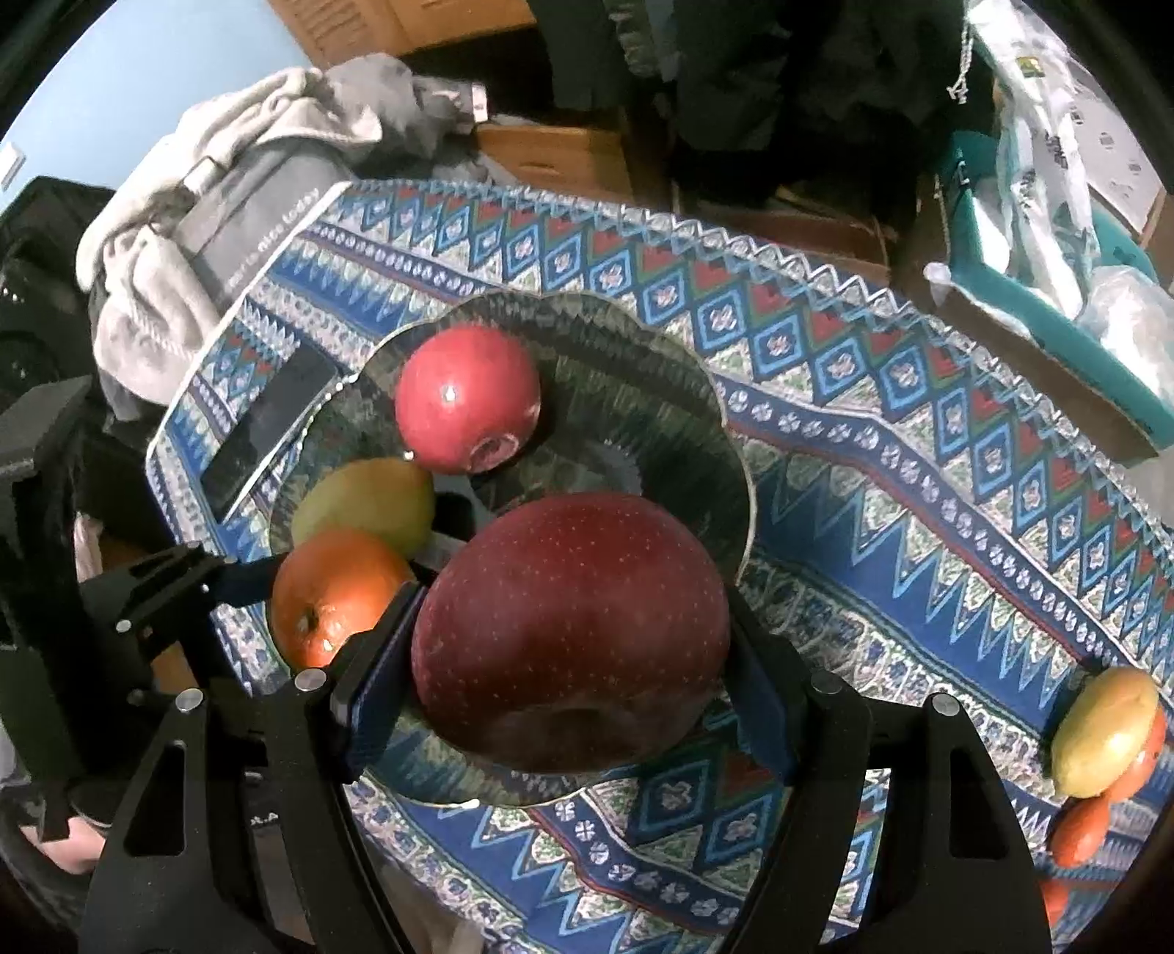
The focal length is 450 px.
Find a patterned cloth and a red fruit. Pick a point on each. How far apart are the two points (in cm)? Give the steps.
Patterned cloth: pixel (943, 534), depth ~ 15.1 cm
Red fruit: pixel (467, 392), depth ~ 19.7 cm
Offset in the image plane ~ 22.4 cm
Depth offset = 19.7 - 15.1 = 4.6 cm
Straight-line distance = sqrt(offset in the image plane**2 + depth offset**2) = sqrt(22.4**2 + 4.6**2) = 22.9 cm
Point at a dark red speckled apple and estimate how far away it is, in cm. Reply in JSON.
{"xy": [572, 641], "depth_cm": 7.1}
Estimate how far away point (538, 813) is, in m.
0.165
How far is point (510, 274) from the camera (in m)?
0.286
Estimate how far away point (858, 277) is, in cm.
20.1
